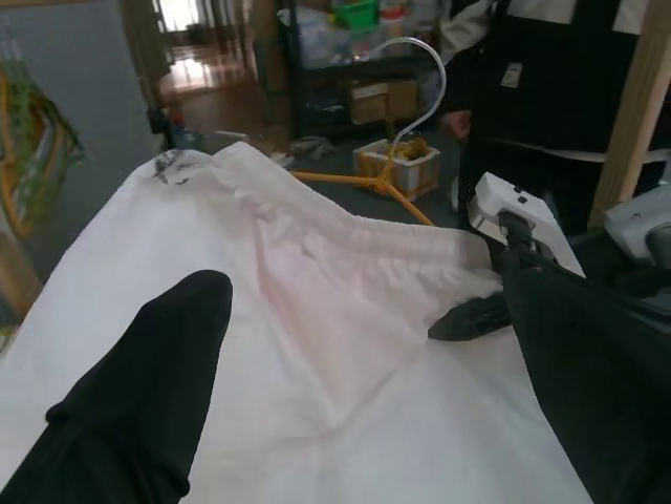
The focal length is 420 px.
Looking at the point at <294, 483> and the point at <59, 155>, the one further back is the point at <59, 155>.
Of the point at <600, 343> and the point at <636, 258>, the lower depth value goes to the point at <600, 343>.
The segment joining the point at <157, 356> and the point at <600, 343> has a length of 3 inches.
The distance from the camera to the point at <157, 356> is 3 inches.
The point at <617, 269> sits 9 inches from the camera.
Measured point to point, the point at <617, 269> and the point at <59, 155> are 26 inches apart.
